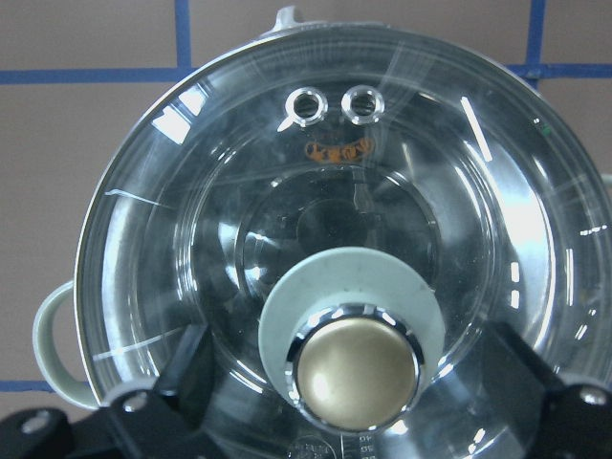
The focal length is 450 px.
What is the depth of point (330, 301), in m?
0.143
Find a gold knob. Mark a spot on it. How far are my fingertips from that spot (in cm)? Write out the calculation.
Where the fingertips would meet: pixel (346, 336), depth ~ 15.9 cm
Gold knob: pixel (358, 370), depth ~ 13.8 cm
Forward = object depth - fingertip depth = 13.8 - 15.9 = -2.1 cm
Right of the fingertips ~ 0.2 cm
Down from the fingertips ~ 0.5 cm
Distance = sqrt(forward**2 + right**2 + down**2) = sqrt((-2.1)**2 + 0.2**2 + 0.5**2) = 2.2 cm
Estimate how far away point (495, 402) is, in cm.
13.3
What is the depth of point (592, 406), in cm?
9.6
